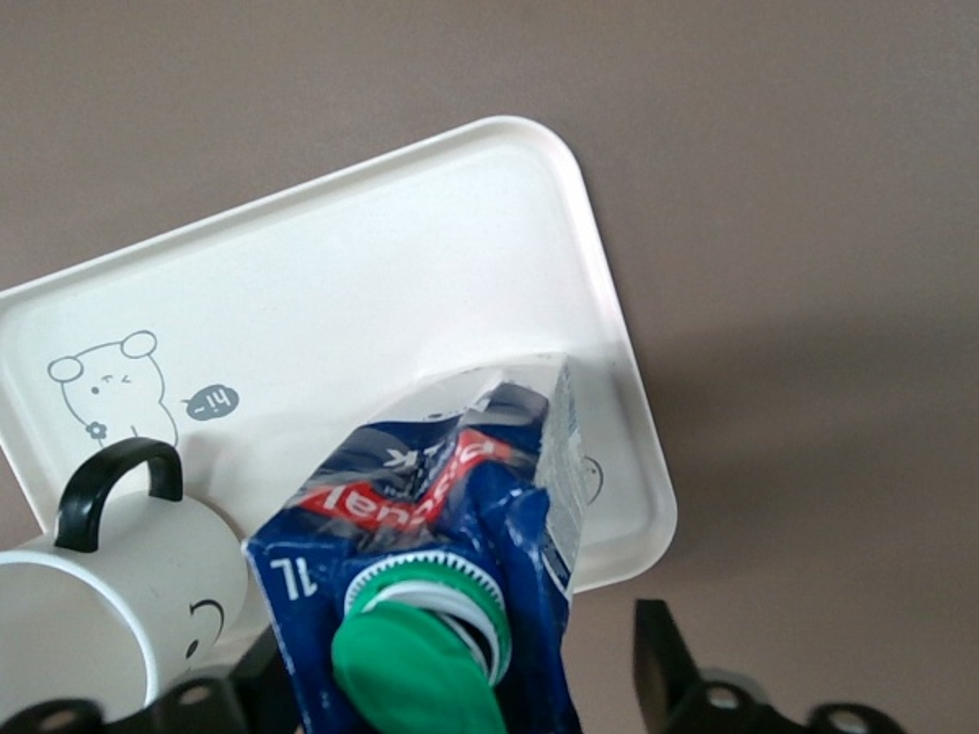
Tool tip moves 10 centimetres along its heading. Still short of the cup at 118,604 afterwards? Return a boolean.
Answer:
False
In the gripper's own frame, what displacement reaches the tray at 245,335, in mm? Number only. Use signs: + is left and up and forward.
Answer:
[124, 71, 151]
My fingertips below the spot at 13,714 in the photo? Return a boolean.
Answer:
False
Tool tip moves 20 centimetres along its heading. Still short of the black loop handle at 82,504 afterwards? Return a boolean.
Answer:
False
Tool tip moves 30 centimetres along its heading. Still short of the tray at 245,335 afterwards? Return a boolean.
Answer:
False
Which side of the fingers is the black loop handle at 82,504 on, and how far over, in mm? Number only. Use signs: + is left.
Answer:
165
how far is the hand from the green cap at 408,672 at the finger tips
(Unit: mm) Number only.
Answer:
62
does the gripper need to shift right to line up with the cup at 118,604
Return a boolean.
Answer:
False
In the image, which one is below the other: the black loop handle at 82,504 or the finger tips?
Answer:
The finger tips
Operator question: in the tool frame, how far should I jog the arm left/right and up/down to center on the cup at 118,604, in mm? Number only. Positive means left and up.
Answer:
[146, -30]
